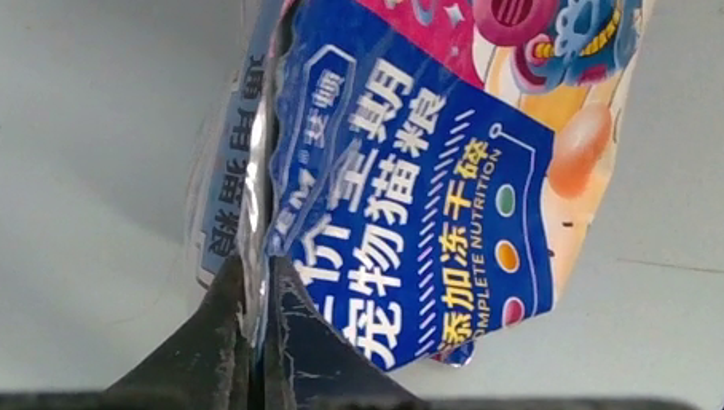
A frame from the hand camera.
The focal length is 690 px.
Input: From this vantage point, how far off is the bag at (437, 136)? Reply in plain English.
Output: The camera is 20.3 cm from the bag at (437, 136).
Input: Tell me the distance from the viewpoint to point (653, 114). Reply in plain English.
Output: 38.2 cm or so.
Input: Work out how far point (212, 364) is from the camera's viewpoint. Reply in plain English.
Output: Maybe 8.6 cm.
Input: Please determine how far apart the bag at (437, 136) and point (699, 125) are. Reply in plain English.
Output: Best guess: 23.1 cm.
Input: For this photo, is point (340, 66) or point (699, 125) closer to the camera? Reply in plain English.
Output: Point (340, 66) is nearer.
